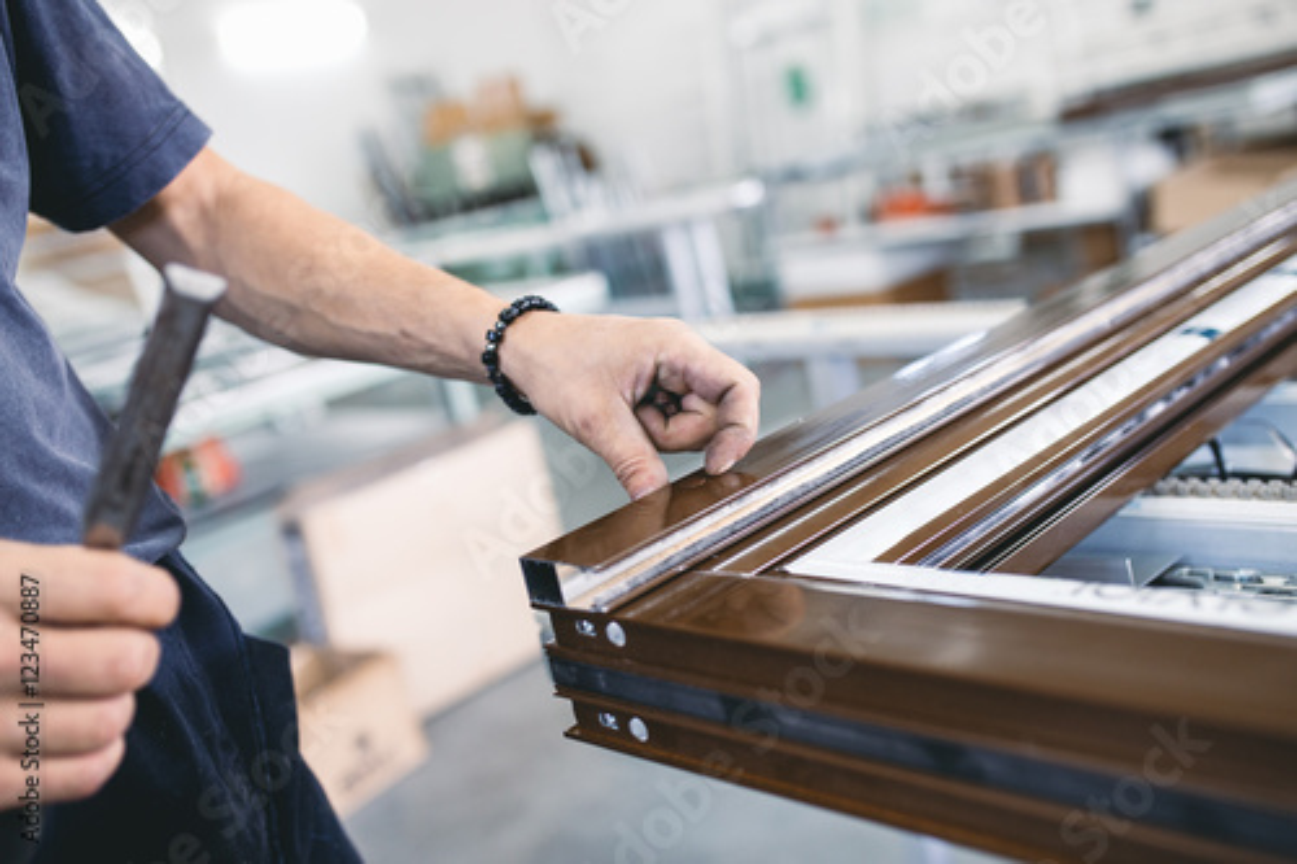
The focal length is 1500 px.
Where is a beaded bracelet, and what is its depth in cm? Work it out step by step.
Pixel: (496, 351)
Edges: (504, 403), (520, 297)
Size in pixels = sqrt((520 - 504)**2 + (403 - 297)**2) = 107 px
Physical size ~ 6.5 cm
Distance from the camera = focal length * physical size / size in pixels = 1500 * 6.5 / 107 = 91.1 cm
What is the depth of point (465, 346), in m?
0.922
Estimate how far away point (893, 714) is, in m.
0.629
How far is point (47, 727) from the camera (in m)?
0.576
